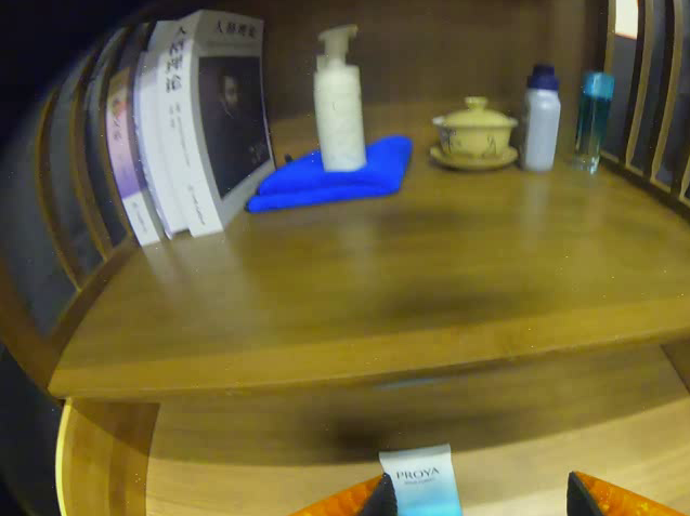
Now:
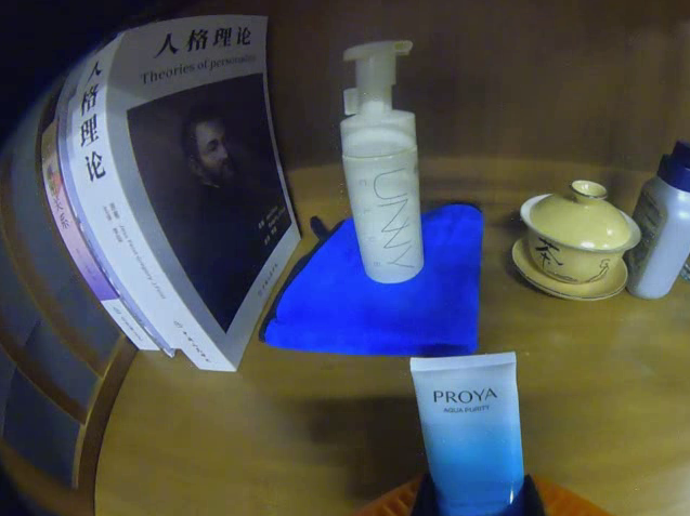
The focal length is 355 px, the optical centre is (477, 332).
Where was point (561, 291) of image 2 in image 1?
[465, 164]
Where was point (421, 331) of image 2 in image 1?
[365, 182]
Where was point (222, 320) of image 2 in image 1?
[222, 193]
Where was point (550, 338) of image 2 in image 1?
[464, 196]
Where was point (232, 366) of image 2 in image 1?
[221, 226]
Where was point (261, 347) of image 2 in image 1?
[245, 215]
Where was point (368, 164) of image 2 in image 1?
[330, 95]
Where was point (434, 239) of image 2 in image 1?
[374, 150]
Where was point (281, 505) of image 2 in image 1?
[242, 283]
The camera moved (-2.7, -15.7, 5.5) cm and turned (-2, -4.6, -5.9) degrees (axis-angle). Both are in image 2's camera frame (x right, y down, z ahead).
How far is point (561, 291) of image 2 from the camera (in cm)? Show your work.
Same point in image 1: (465, 164)
Lens distortion: too large to triangulate
Depth by eye ≈ 23.7 cm
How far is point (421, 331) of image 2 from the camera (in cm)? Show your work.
Same point in image 1: (365, 182)
Lens distortion: too large to triangulate
Depth by eye ≈ 20.7 cm
